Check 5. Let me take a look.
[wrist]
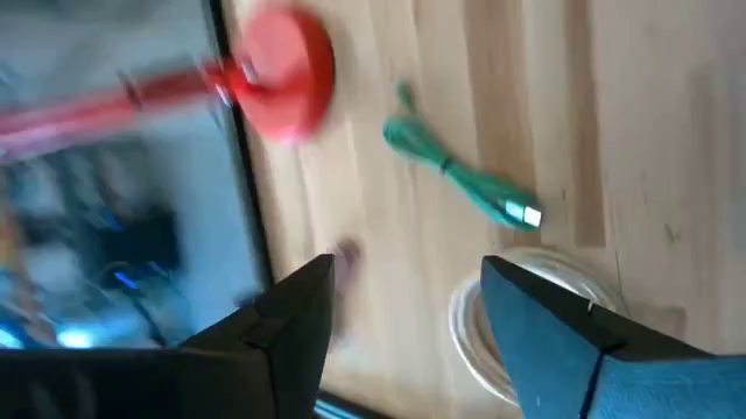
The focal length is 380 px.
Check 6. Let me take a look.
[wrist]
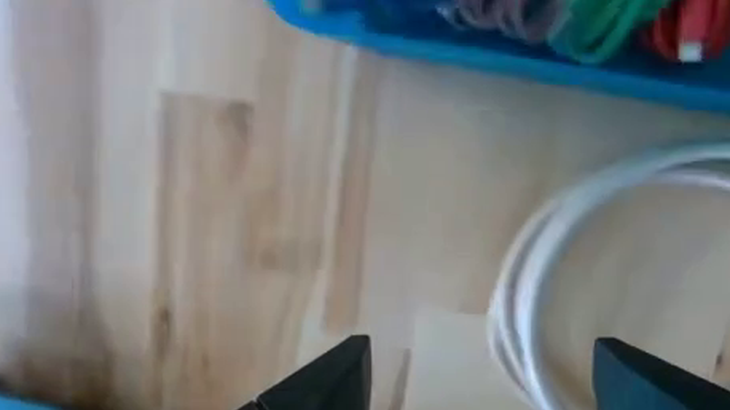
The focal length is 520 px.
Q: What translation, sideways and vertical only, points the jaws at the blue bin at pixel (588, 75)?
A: 5.3 centimeters to the right / 6.0 centimeters up
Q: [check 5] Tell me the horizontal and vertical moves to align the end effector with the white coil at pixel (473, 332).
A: 8.2 centimeters to the right / 17.1 centimeters down
